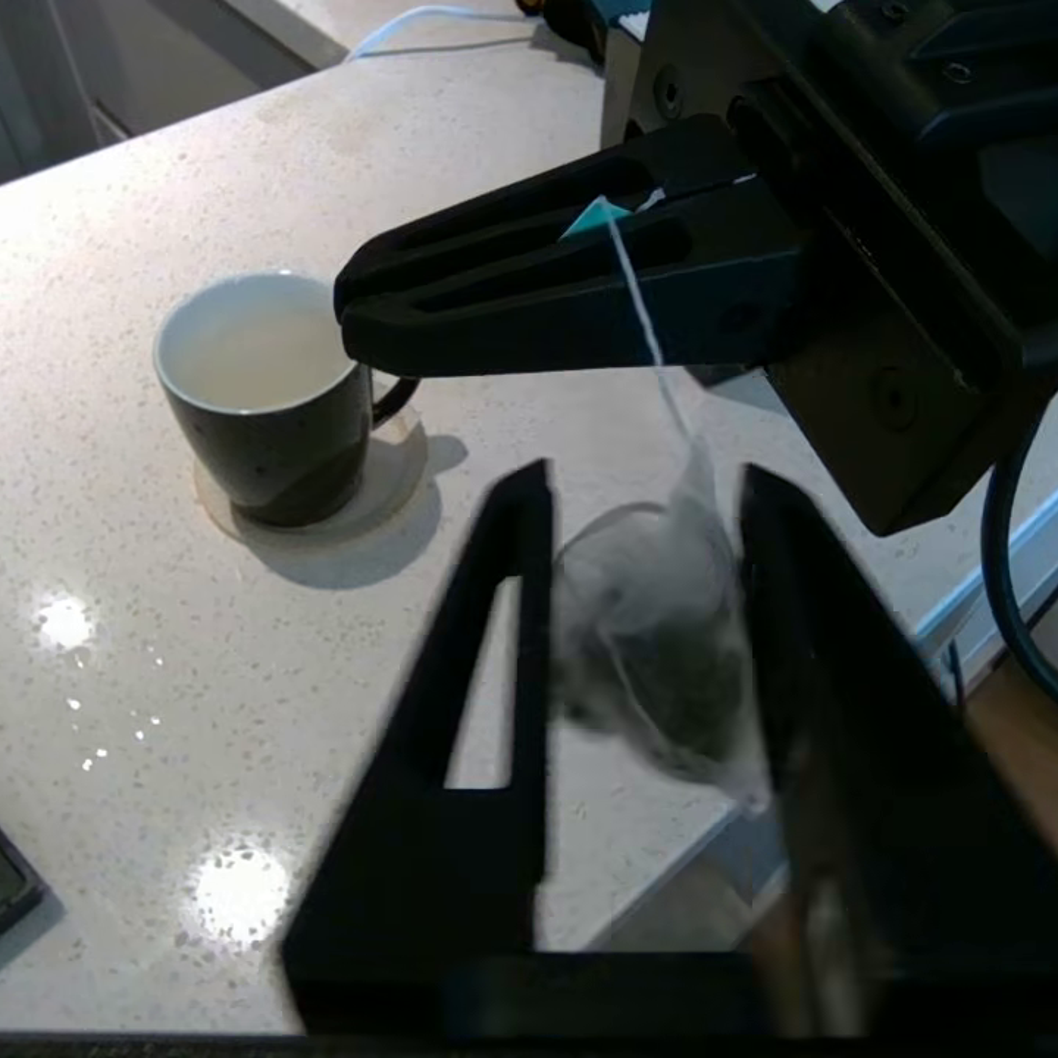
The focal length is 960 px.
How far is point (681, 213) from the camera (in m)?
0.151
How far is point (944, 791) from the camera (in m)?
0.081
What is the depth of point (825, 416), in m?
0.169
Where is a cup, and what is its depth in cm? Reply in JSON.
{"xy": [274, 401], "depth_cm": 41.1}
